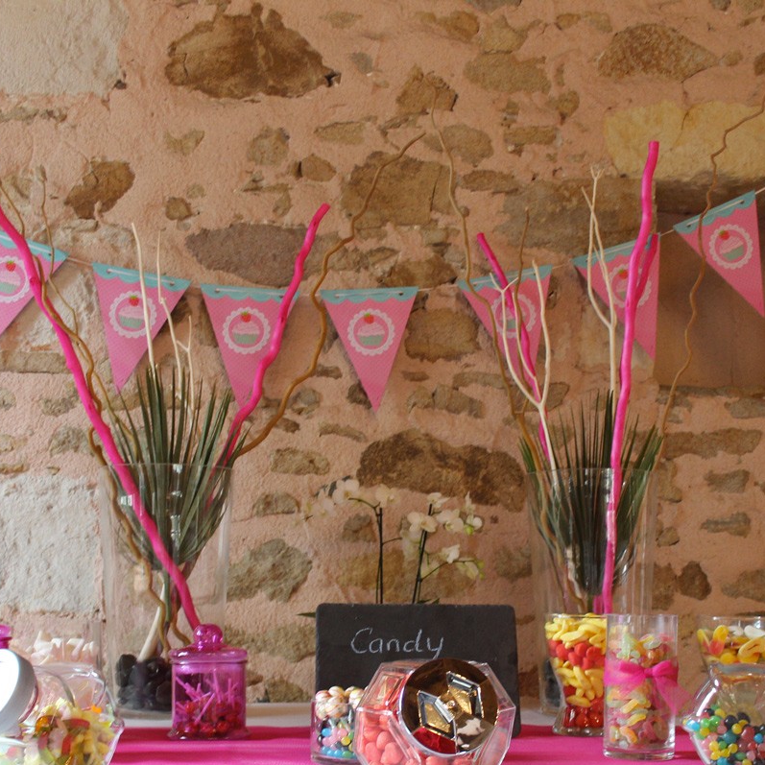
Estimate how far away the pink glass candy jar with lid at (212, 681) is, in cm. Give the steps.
Opposite edges: (208, 623), (208, 739)
Real span ≈ 17.4 cm
Span in the image = 739 − 623 = 116 px
Focal length ≈ 1010 px
Depth = focal length × real span / span in the image = 1010 × 17.4 / 116 = 151.5 cm
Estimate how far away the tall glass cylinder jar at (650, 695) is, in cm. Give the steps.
Opposite edges: (645, 614), (645, 760)
Real span ≈ 19.8 cm
Span in the image = 760 − 614 = 146 px
Depth = focal length × real span / span in the image = 1010 × 19.8 / 146 = 137.0 cm
